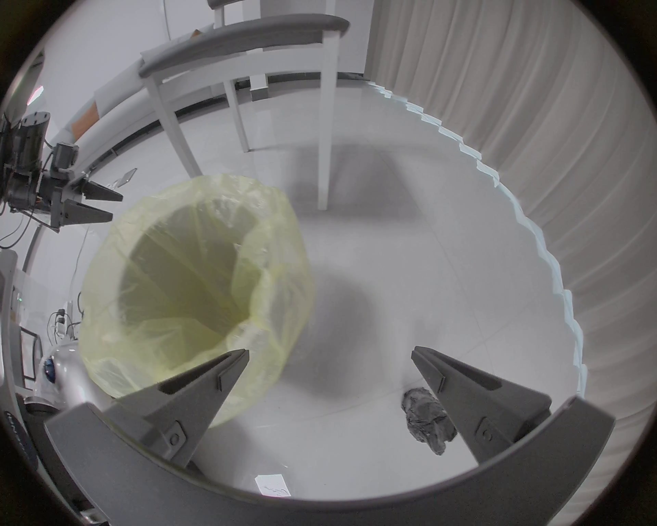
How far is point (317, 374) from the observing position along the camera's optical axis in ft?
1.065

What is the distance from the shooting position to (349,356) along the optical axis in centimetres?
34.3

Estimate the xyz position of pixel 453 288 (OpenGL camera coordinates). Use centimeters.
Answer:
(33.7, -6.9, -41.6)

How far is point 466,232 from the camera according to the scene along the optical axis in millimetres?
507

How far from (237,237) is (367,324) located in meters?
0.308

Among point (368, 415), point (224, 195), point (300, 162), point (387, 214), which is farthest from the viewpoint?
point (300, 162)

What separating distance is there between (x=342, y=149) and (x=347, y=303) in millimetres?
635

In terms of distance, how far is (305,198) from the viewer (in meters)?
0.528

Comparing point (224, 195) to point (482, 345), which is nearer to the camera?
point (224, 195)

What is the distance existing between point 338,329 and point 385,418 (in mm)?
217

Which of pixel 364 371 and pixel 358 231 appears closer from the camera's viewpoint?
pixel 364 371

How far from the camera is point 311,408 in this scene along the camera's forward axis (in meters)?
0.293

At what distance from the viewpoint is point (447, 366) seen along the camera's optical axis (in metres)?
0.062

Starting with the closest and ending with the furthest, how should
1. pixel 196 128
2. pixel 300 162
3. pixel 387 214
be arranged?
pixel 387 214, pixel 300 162, pixel 196 128

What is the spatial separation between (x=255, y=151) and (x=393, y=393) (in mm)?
940

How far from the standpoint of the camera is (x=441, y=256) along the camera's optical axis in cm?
45.8

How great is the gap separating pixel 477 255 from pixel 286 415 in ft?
2.224

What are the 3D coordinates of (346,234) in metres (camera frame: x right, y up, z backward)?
(0.047, 0.077, -0.474)

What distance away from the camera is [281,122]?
0.800 meters

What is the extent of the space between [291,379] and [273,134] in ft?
3.198

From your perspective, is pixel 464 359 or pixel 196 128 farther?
pixel 196 128

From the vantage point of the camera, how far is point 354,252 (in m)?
0.450

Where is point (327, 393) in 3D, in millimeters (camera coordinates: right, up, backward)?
(-3, -262, -307)
